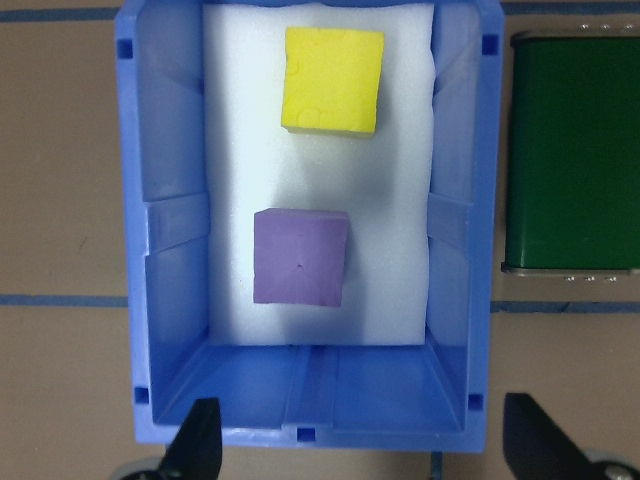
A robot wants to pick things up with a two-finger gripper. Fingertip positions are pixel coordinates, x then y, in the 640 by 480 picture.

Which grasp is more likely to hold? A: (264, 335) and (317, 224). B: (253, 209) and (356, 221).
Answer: B

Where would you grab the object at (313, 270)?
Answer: [[246, 251], [360, 257]]

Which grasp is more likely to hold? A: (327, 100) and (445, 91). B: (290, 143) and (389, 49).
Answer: B

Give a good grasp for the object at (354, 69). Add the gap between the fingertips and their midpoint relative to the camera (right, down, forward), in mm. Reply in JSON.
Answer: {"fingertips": [[274, 87], [393, 93]], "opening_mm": 80, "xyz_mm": [6, -101, 311]}

